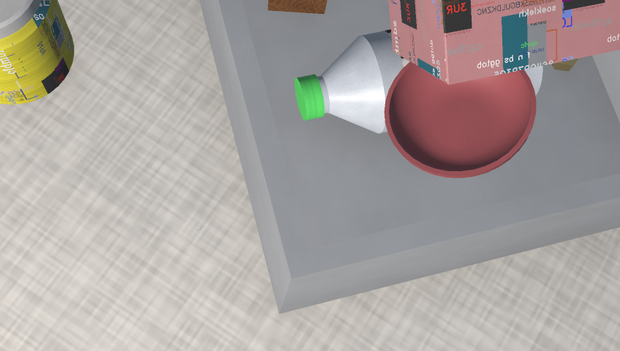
### How far from the camera would you say the bowl @ x=459, y=121 is in centimetres? Answer in a sentence.
The z-distance from the camera to the bowl @ x=459, y=121 is 51.4 centimeters.

### What's farther from the viewpoint: the spot at pixel x=470, y=56 or the spot at pixel x=150, y=326? Answer in a sentence.
Looking at the spot at pixel x=470, y=56 and the spot at pixel x=150, y=326, the one further back is the spot at pixel x=150, y=326.

### Which is nearest the camera out of the spot at pixel x=466, y=64 and the spot at pixel x=476, y=158? Answer in a sentence.
Measured from the camera, the closer of the spot at pixel x=466, y=64 and the spot at pixel x=476, y=158 is the spot at pixel x=466, y=64.

### Which is at less depth: the spot at pixel x=532, y=1 or the spot at pixel x=486, y=81? Answer in a sentence.
Comparing the spot at pixel x=532, y=1 and the spot at pixel x=486, y=81, the smaller distance from the camera belongs to the spot at pixel x=532, y=1.

### How far from the camera would you say the spot at pixel x=464, y=46 is in centimetres? Answer in a sentence.
The spot at pixel x=464, y=46 sits 42.6 centimeters from the camera.

